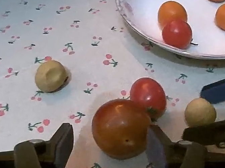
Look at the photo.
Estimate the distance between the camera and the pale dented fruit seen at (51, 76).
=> Roughly 20.9 cm
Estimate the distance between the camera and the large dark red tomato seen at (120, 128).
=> Roughly 14.3 cm
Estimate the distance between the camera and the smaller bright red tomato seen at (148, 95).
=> Roughly 18.8 cm
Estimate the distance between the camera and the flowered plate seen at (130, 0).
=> Roughly 27.4 cm
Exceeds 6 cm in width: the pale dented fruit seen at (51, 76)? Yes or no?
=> No
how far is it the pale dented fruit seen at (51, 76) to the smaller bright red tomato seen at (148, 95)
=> Roughly 8.3 cm
